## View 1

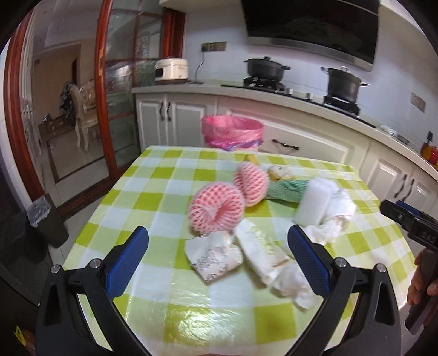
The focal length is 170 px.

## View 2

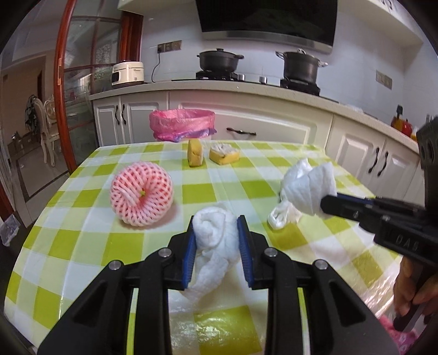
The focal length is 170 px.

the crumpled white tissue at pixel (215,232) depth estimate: 10.3 cm
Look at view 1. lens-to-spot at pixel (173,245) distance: 25.4 cm
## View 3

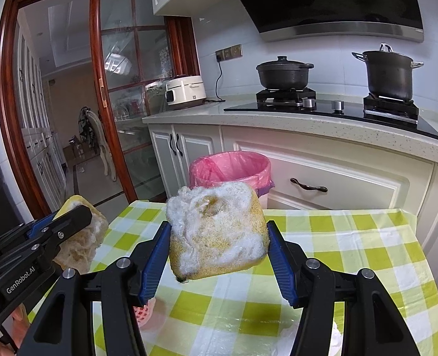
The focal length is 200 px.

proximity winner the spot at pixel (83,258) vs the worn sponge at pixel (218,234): The worn sponge at pixel (218,234)
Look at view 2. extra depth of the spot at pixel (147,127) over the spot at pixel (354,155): 31.8 cm
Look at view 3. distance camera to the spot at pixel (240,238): 10.4 cm
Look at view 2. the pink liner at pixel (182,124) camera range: 51.0 cm
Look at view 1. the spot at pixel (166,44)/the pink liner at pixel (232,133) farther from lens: The spot at pixel (166,44)
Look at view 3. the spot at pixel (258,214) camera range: 11.5 cm
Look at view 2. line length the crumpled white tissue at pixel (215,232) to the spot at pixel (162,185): 13.1 cm
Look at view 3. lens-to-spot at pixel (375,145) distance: 35.1 cm
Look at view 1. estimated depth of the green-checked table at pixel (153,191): 36.4 cm
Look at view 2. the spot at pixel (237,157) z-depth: 41.4 cm
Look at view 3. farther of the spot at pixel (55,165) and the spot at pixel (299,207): The spot at pixel (55,165)
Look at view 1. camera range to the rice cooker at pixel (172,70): 108.7 cm
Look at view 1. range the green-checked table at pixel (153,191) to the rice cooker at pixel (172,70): 116.8 cm
